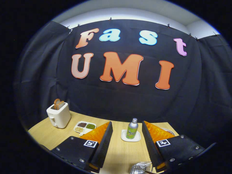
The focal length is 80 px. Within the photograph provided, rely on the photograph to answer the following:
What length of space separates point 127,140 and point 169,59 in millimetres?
851

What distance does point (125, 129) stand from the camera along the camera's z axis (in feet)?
1.79

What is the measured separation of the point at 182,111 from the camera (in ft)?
1.99

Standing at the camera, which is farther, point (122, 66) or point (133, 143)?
point (122, 66)

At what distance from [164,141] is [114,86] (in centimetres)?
68.9

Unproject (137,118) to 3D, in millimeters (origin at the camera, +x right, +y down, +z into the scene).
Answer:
(218, 371, 728)

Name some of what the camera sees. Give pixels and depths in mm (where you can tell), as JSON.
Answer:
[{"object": "small white square coaster", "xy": [130, 138], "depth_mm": 412}, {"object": "white toaster", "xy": [59, 115]}, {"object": "wooden table", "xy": [118, 154]}]

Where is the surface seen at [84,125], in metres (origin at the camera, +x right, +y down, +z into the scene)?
(-0.262, 0.344, 0.525)

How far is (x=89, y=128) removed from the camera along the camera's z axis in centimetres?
50.9

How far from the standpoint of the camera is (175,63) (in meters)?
0.58

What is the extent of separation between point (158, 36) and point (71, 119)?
127.6 centimetres

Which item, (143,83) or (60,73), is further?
(60,73)

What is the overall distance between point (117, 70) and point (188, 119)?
3.360ft

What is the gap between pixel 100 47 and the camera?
2.361 feet

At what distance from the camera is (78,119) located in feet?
2.04

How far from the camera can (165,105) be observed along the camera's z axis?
65.7 centimetres

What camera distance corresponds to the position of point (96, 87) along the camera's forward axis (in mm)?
776

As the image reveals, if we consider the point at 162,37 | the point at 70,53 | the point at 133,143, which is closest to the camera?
the point at 133,143
